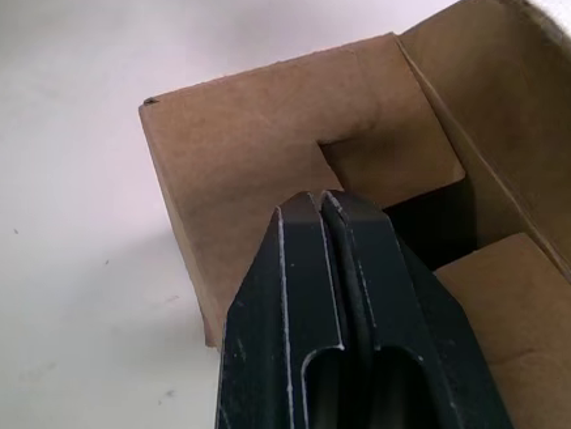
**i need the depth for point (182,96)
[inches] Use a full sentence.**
From the viewpoint of this photo, point (182,96) is 4.6 inches away.

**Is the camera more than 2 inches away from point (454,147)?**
Yes

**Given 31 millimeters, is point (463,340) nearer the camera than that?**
No

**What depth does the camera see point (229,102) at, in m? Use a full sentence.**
Looking through the camera, point (229,102) is about 0.116 meters away.

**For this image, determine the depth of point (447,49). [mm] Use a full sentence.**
The distance from the camera to point (447,49) is 116 millimeters.

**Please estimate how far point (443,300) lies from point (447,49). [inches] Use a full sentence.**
The estimated distance from point (447,49) to point (443,300) is 2.8 inches.

